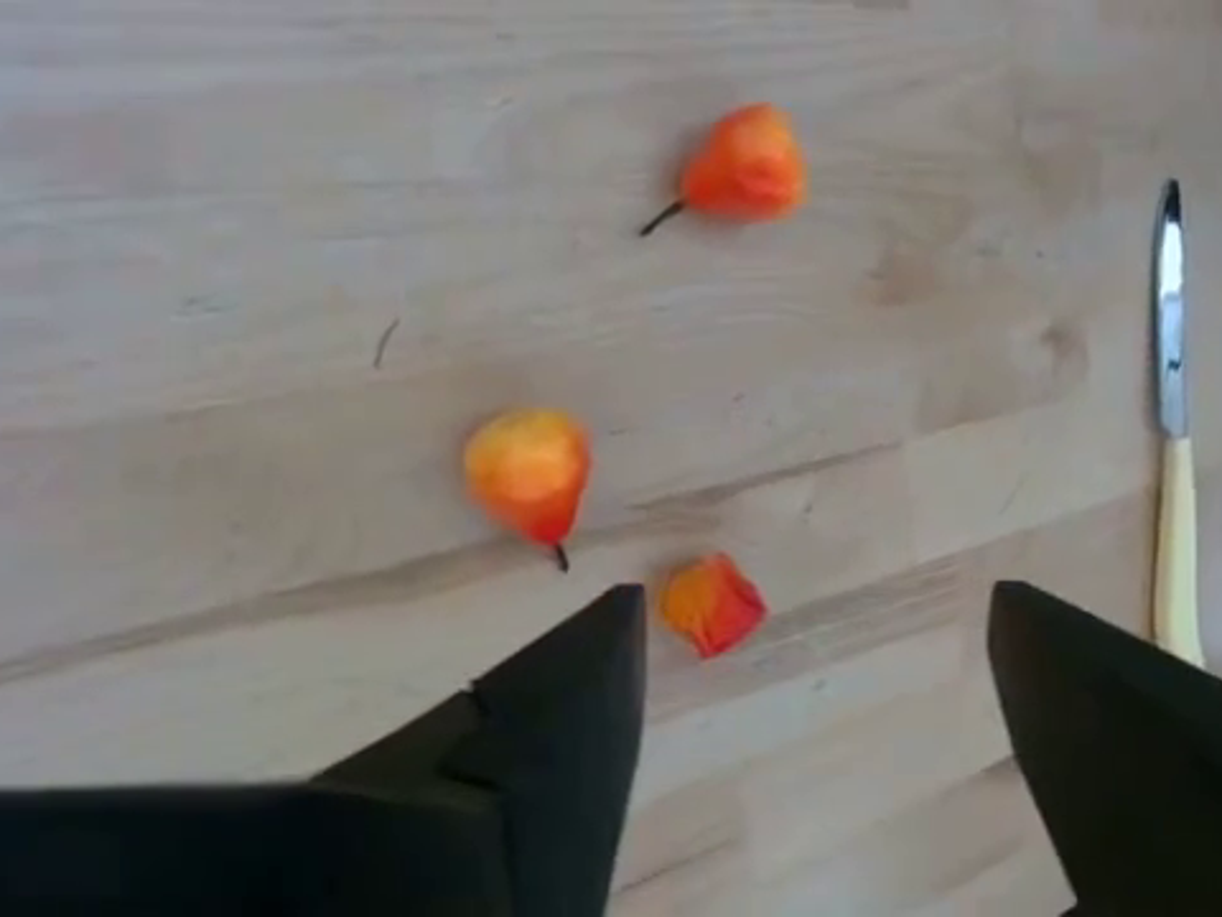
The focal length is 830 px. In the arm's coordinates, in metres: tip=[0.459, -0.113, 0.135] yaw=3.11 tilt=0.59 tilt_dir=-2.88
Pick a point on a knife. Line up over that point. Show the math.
Knife: pixel (1169, 406)
Going straight down, the gripper lands at: (540, 476)
Gap right in the picture ≈ 0.282 m
Gap up in the picture ≈ -0.001 m
Picture right, in the arm's axes = (cos(yaw), sin(yaw)) = (cos(3.11), sin(3.11)) = (-1.000, 0.032)
Picture up, in the arm's axes = (-sin(yaw), cos(yaw)) = (-0.032, -1.000)
Move = gap right · picture right + gap up · picture up = 0.282 · (-1.000, 0.032) + (-0.001) · (-0.032, -1.000) = (-0.282, 0.010) m
Target = tip + move = (0.459, -0.113) + (-0.282, 0.010) = (0.177, -0.103) m
Length of the move = √((-0.282)² + 0.010²) = 0.282 m
Lined up before moving (within 0.02 m)? 0.282 ≥ 0.02, so no
